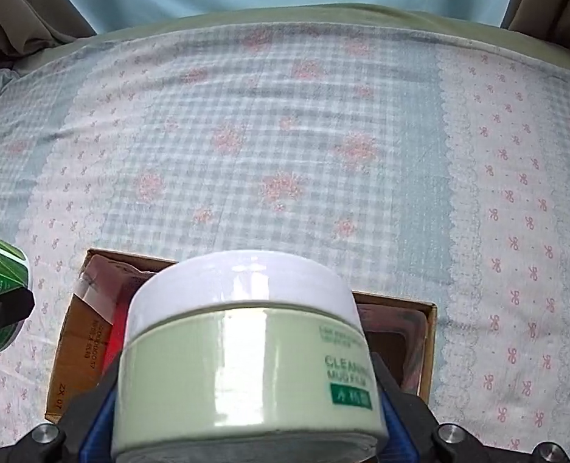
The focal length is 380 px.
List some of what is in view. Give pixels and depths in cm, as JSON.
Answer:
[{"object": "pale green jar", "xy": [247, 374], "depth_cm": 6.9}, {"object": "cardboard box", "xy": [80, 363], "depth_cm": 29.6}, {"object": "bed", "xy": [366, 152], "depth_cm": 42.7}]

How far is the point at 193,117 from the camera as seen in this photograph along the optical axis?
0.489 meters

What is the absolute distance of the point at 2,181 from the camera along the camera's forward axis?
20.00 inches

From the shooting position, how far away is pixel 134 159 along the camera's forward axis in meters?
0.470

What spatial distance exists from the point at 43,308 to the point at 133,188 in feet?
0.650

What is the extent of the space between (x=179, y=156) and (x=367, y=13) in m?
0.393

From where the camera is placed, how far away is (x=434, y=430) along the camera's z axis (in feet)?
0.240

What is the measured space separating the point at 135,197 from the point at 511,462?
18.21 inches

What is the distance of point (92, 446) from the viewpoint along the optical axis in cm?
6.4

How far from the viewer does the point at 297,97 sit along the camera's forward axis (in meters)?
0.476

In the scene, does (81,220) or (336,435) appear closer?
(336,435)

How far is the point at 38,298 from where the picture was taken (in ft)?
1.325

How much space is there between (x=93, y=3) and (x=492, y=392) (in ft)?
4.127

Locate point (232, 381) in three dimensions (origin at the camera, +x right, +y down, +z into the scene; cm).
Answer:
(-1.0, 2.9, 6.8)

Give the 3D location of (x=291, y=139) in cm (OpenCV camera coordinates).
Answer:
(1.0, -11.3, 44.8)

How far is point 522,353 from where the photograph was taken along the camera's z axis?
12.12 inches

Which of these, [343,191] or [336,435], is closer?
[336,435]

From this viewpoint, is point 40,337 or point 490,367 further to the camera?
point 40,337
